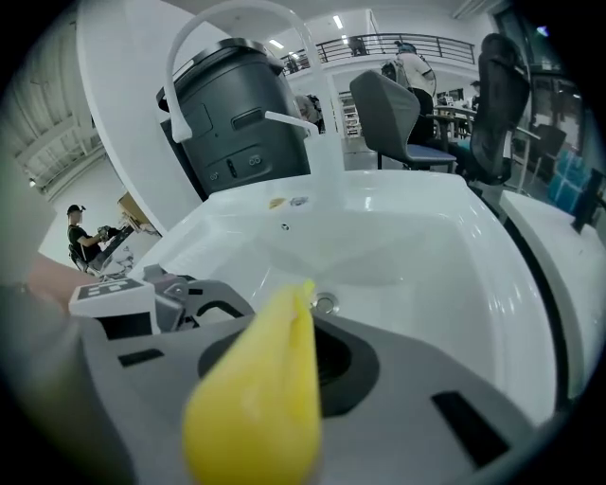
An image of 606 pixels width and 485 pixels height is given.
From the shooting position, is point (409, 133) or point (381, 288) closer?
point (381, 288)

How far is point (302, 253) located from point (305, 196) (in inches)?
4.80

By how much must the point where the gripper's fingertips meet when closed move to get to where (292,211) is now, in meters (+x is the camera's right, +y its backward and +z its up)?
(0.000, -0.163, 0.109)

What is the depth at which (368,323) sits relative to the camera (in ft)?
0.705

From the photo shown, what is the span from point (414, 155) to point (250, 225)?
75.9 cm

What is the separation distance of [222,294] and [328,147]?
9.24 inches

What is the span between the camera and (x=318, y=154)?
0.188 metres

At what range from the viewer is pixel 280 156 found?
51.9 centimetres

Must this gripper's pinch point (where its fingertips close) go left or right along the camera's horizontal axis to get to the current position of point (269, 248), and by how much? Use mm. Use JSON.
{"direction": "left", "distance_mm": 58}

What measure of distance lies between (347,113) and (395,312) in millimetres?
5139

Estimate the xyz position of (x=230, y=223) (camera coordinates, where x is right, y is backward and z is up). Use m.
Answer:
(-0.171, -0.355, 0.048)

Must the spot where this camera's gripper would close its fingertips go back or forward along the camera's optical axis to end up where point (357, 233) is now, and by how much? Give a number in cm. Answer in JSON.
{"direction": "forward", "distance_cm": 12.5}

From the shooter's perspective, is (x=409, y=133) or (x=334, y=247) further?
(x=409, y=133)

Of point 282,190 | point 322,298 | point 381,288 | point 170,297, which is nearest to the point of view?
point 170,297

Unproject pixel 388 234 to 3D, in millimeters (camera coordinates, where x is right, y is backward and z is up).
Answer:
(149, -206, 11)

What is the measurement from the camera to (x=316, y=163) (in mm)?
199

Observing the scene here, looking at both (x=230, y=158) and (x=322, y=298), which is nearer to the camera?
(x=322, y=298)

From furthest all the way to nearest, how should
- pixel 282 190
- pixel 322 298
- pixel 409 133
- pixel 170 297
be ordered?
1. pixel 409 133
2. pixel 282 190
3. pixel 322 298
4. pixel 170 297

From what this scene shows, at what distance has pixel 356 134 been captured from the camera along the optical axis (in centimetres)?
361.6

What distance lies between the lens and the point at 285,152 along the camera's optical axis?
51.5 cm

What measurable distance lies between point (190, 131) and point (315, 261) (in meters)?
0.326

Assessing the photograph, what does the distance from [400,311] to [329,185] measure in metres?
0.247

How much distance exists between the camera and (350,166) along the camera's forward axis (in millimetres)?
2114

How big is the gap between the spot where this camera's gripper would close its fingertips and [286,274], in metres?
0.245

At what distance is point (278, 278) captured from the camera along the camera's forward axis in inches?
13.58

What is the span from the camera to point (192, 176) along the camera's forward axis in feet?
1.993

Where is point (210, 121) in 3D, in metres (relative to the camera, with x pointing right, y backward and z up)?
(-0.336, -0.414, 0.472)
